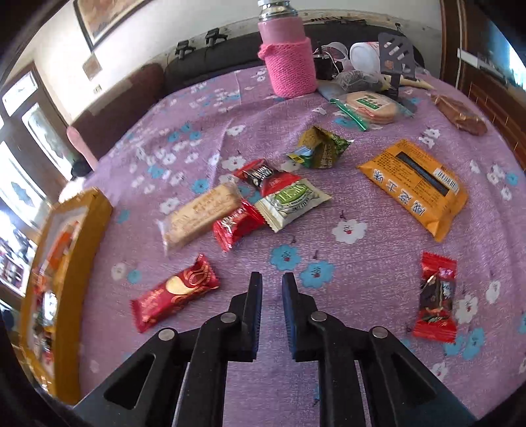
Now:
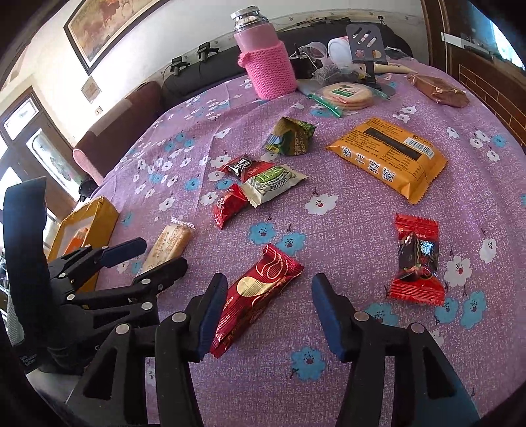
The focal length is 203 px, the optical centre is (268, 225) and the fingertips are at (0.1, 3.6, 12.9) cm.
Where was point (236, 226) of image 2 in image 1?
[255, 245]
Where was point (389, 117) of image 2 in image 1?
[415, 139]
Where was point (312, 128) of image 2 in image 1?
[345, 144]
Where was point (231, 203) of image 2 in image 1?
[248, 223]
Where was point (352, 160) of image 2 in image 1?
[382, 185]
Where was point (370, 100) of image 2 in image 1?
[396, 116]
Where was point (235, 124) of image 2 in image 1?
[250, 122]
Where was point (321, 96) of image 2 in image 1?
[345, 103]
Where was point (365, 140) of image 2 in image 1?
[397, 166]
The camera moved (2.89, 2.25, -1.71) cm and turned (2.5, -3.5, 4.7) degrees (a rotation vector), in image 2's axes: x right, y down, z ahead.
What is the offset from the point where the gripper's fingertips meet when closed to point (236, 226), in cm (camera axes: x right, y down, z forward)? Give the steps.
Same point in image 1: (255, 245)
Lens distortion: small
With the camera's turn undone = (255, 245) rotated by (-2.5, 3.5, -4.7) degrees = (269, 254)
Shift in x = 269 − 236 = 33 px
Pixels from centre = 269 − 268 = 1 px
Depth = (focal length × move right − pixels from centre × move ahead) / shift = (203 × 2.89 − 1 × (-1.71)) / 33 = (586.67 − (-1.71)) / 33 = 588.38 / 33 = 17.8 cm
Right of the camera = (x − centre x) × depth / focal length = (236 − 268) × 17.8 / 203 = -2.8 cm
Down from the camera = (y − centre y) × depth / focal length = (226 − 225) × 17.8 / 203 = 0.1 cm
From the fingertips = (right, down, depth) − fingertips = (-2.8, 0.1, 17.8) − (0.1, 3.6, 12.9) = (-2.9, -3.5, 4.9) cm
Is that point where the fingertips would close? no
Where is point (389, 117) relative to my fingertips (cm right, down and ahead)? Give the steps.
Same point in image 1: (415, 139)
Lens distortion: too large to triangulate
Estimated depth ≈ 18.9 cm
Right of the camera ≈ 14.9 cm
Down from the camera ≈ -13.4 cm
From the fingertips = (right, down, depth) − fingertips = (14.9, -13.4, 18.9) − (0.1, 3.6, 12.9) = (14.8, -17.0, 6.0) cm
Is that point where the fingertips would close? no
